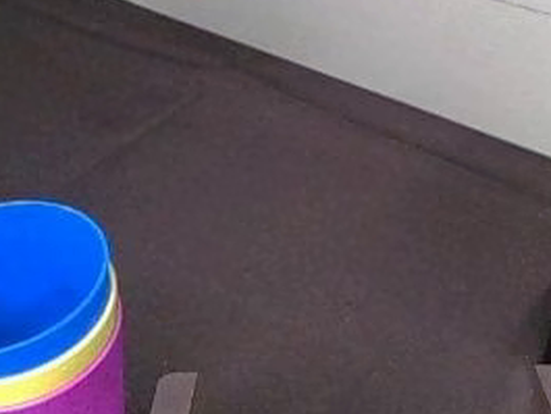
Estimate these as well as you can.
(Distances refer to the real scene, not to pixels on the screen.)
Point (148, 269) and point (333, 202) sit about 10.1 centimetres from each other.
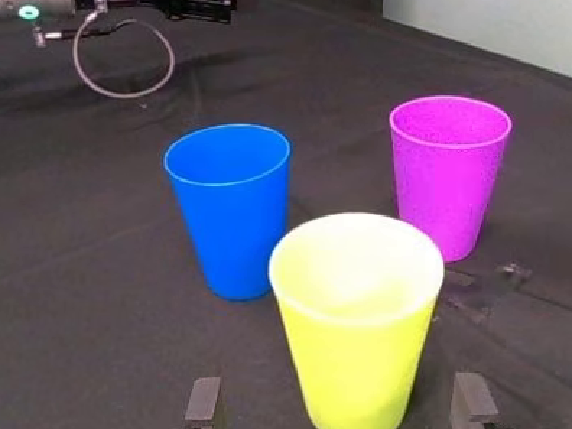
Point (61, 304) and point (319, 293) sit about 16.9 centimetres from each other.
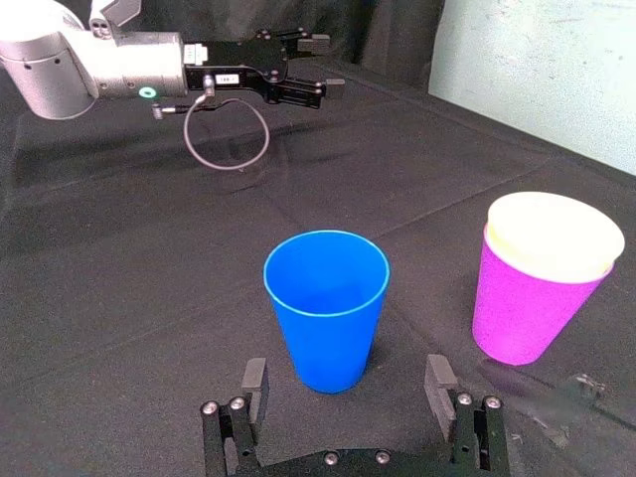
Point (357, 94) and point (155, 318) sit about 50.2 centimetres from each other.
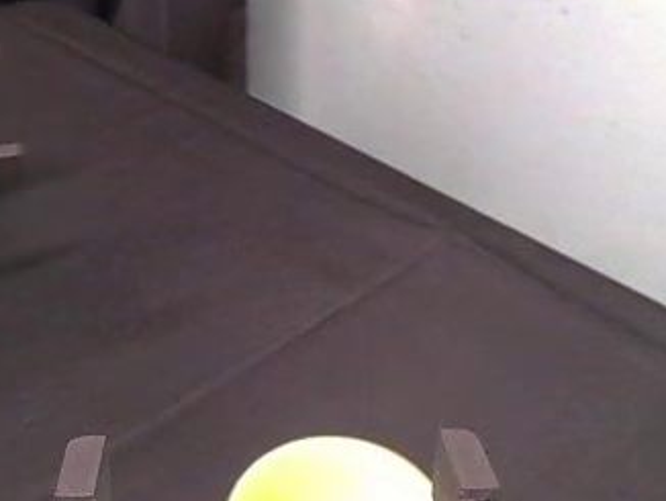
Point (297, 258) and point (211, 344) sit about 9.0 centimetres from each other.
